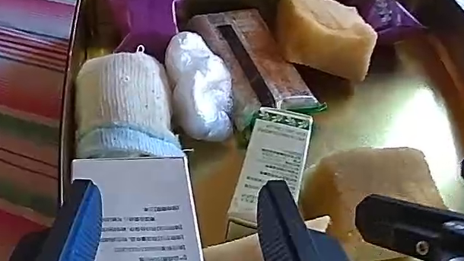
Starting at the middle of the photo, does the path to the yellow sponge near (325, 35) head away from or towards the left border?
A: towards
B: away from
B
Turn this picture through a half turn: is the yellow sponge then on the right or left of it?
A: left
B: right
A
